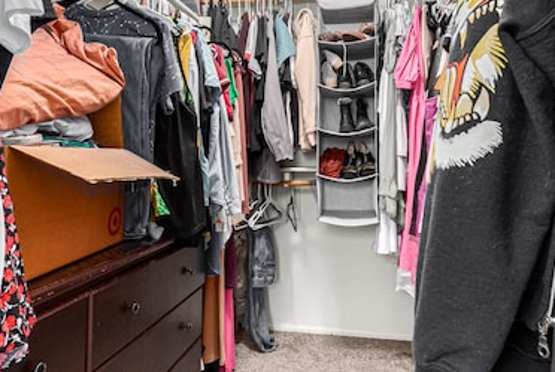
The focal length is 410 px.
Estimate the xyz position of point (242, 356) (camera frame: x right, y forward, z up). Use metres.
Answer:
(-0.19, 2.30, -0.92)

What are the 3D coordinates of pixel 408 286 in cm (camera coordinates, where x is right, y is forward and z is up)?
(64, 205, -48)

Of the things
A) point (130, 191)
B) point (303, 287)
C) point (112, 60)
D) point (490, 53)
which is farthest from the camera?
point (303, 287)

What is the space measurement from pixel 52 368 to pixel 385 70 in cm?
188

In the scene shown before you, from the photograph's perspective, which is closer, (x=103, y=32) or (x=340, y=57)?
(x=103, y=32)

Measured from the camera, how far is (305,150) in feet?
7.75

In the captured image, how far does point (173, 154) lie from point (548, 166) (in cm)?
107

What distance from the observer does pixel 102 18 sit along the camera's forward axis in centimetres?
130

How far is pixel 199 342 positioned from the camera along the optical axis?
5.53ft

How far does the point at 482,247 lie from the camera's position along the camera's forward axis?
0.46 m

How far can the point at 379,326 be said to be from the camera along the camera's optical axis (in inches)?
102

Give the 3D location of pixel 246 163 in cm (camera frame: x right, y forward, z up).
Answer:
(-16, 217, 12)

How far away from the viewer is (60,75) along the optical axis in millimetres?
919

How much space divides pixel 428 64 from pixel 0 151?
1.86m

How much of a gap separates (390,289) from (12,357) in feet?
7.16

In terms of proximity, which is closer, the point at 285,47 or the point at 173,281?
the point at 173,281

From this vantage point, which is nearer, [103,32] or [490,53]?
[490,53]

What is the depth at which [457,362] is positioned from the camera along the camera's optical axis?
484mm

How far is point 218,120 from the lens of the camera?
1.61m

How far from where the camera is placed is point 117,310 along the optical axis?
109cm

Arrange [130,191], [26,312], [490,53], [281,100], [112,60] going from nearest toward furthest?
[490,53], [26,312], [112,60], [130,191], [281,100]

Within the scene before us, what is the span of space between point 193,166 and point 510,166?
3.37ft

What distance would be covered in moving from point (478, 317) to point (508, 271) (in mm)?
61
